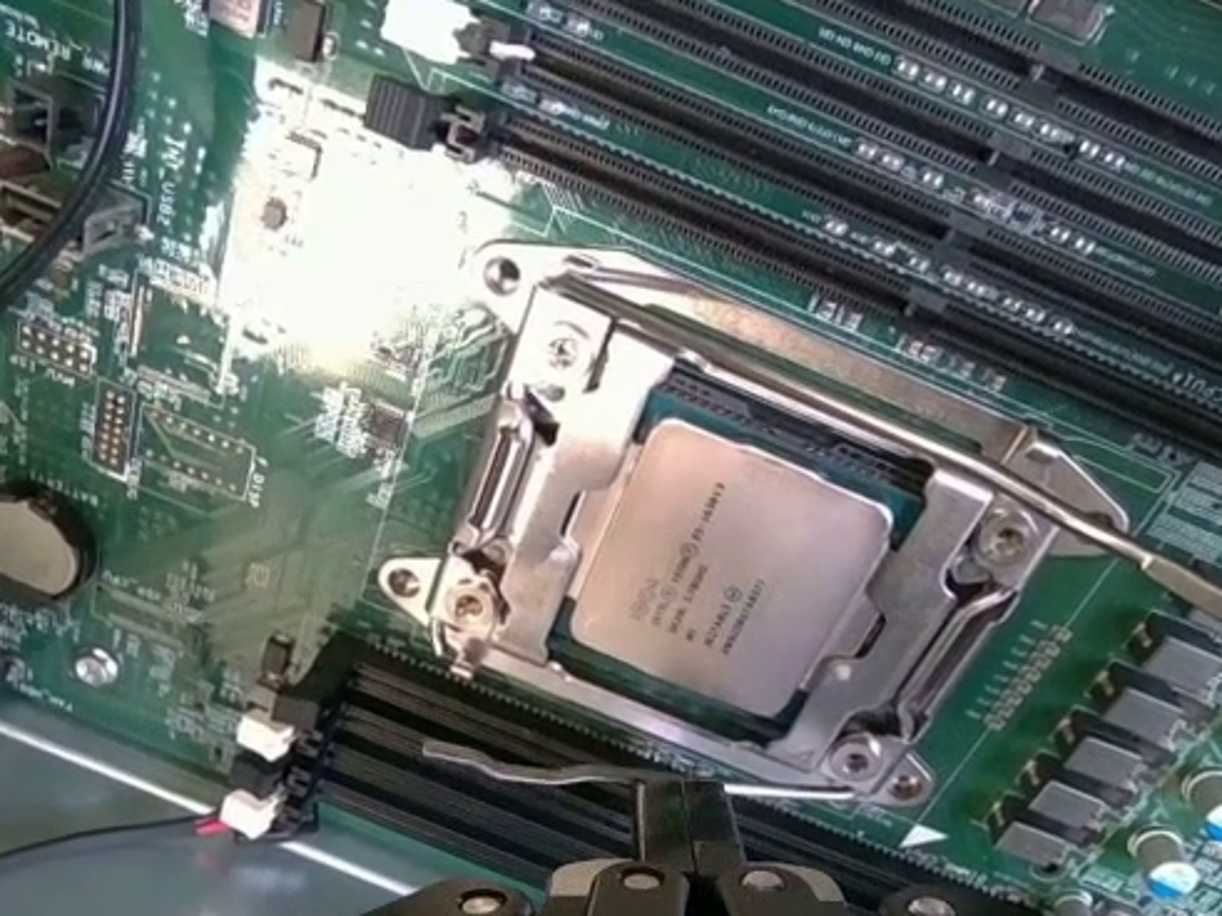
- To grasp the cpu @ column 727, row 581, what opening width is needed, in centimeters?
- About 3.9 centimeters, judging by the image.
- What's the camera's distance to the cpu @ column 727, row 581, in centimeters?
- The camera is 14.8 centimeters from the cpu @ column 727, row 581.
